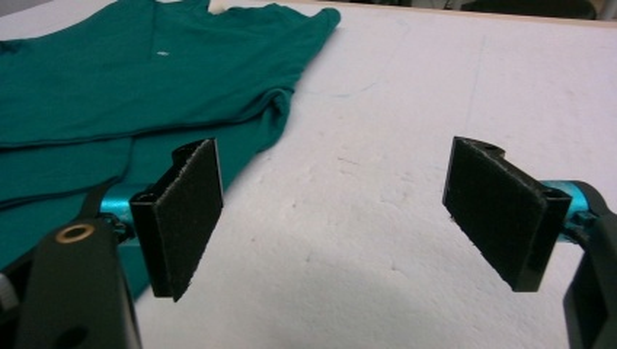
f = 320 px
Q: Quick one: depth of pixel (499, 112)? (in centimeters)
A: about 21.3 cm
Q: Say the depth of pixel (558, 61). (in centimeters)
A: about 25.8 cm
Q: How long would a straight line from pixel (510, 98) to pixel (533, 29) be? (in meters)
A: about 0.138 m
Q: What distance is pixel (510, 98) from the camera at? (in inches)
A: about 8.9 in
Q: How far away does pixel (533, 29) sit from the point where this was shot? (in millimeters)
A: about 305 mm
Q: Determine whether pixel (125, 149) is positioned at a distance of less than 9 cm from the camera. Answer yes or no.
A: no
